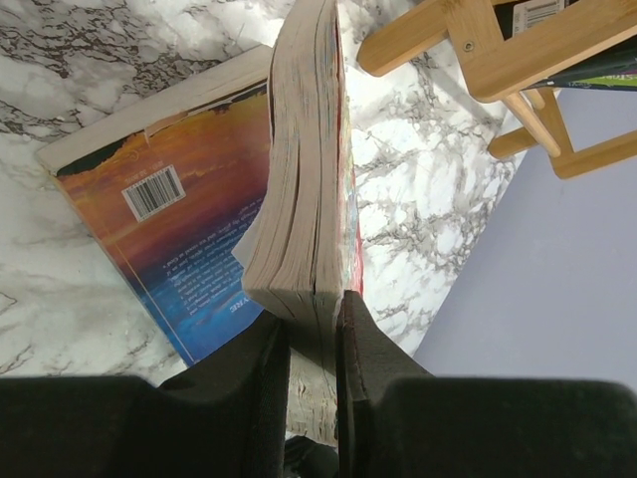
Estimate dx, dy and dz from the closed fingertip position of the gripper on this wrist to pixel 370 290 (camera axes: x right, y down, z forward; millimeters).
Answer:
(69, 46, 409)

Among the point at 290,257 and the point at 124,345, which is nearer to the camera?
the point at 290,257

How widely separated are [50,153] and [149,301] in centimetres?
10.6

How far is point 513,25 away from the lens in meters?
0.29

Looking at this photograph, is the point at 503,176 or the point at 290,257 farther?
the point at 503,176

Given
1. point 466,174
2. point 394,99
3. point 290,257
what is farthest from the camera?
point 466,174

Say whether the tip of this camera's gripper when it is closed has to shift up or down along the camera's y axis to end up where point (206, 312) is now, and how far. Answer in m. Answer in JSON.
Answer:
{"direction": "down", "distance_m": 0.033}

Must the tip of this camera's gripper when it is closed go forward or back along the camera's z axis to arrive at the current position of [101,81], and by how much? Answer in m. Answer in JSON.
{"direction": "forward", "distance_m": 0.071}

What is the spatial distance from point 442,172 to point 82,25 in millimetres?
430

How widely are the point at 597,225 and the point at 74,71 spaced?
0.76 m

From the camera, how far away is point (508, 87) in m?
0.26

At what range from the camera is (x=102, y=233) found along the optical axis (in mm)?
232

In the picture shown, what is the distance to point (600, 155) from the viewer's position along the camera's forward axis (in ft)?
1.70

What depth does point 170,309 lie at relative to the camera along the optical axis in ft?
0.96

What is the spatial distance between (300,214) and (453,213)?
559 millimetres

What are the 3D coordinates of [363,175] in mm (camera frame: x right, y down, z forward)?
(45, -62, 421)

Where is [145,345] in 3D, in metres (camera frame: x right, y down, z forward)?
(-0.130, 0.080, 0.328)

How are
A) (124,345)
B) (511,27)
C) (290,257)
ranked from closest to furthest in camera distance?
(290,257) < (511,27) < (124,345)

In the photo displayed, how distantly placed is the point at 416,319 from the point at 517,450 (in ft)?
2.44

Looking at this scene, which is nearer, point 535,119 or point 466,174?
point 535,119

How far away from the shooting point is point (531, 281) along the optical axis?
75.3 cm

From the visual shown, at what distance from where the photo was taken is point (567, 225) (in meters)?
0.72

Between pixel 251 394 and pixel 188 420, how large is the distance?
0.068 feet

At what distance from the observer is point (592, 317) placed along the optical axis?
692 millimetres

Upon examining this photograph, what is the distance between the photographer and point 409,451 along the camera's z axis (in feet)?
0.11

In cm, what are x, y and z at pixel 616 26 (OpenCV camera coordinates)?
(16.4, -11.7, 22.9)

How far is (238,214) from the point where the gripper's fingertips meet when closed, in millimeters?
155
